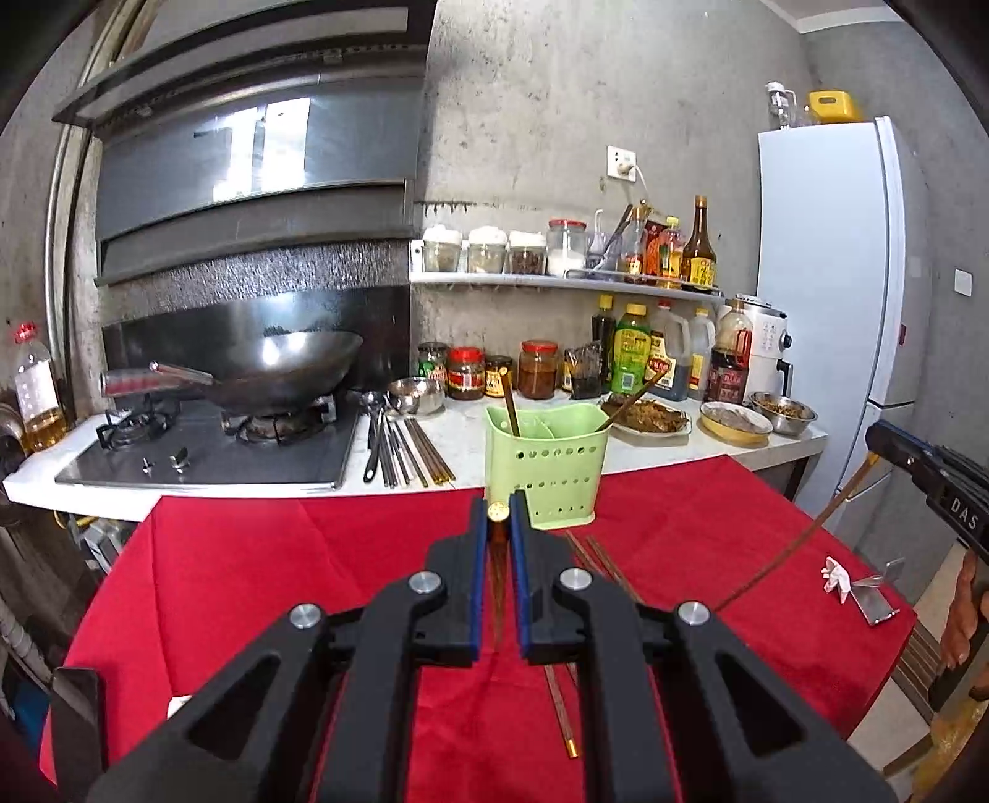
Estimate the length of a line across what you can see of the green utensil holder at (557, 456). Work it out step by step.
True size ≈ 13.9 cm
Opposite edges: (485, 466), (602, 466)
Size in the image = 602 - 485 = 117 px
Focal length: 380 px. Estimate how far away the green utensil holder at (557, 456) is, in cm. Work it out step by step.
Distance = focal length · true size / size in the image = 380 · 13.9 / 117 = 45.1 cm
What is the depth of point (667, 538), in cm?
43.6
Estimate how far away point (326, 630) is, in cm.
6.3
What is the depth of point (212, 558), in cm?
34.1
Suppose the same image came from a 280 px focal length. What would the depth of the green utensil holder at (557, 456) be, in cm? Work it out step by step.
Distance = focal length · true size / size in the image = 280 · 13.9 / 117 = 33.3 cm
